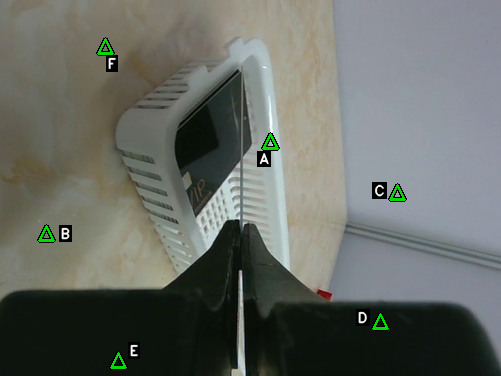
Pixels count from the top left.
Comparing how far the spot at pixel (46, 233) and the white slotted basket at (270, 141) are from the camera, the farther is the white slotted basket at (270, 141).
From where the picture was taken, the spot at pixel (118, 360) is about 2.9 cm away.
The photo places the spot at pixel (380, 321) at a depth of 3.2 cm.
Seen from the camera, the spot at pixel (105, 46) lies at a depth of 14.5 cm.
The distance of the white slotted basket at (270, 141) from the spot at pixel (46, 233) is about 14.5 cm.
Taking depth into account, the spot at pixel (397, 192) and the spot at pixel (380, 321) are 81.4 cm apart.
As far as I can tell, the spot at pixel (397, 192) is 78.0 cm from the camera.
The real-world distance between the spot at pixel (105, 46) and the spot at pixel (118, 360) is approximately 14.8 cm.
